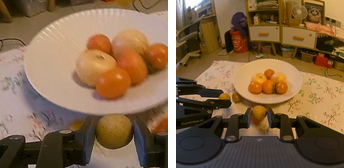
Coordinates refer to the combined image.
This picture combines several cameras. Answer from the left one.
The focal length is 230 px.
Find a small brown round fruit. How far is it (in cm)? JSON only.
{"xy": [114, 132], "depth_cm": 14.3}
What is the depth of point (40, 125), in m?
0.248
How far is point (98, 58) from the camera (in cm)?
27.0
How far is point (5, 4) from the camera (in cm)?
104.5
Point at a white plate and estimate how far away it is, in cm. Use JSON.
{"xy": [59, 44], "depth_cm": 32.1}
